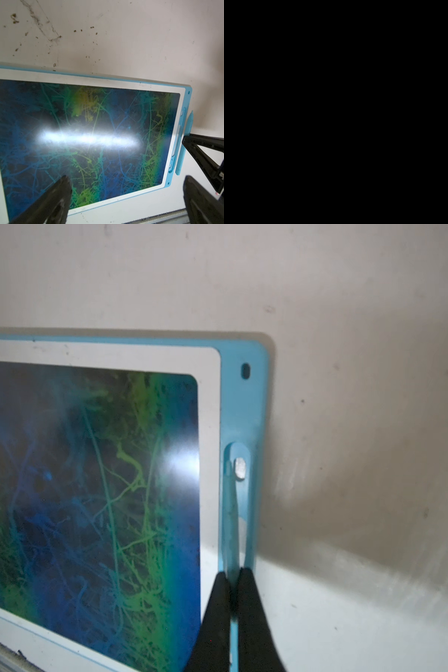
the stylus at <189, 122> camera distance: 8.3 inches
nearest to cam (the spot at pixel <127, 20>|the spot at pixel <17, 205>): the spot at pixel <127, 20>
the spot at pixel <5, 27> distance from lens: 4.8 inches
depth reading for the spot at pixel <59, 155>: 6.5 inches
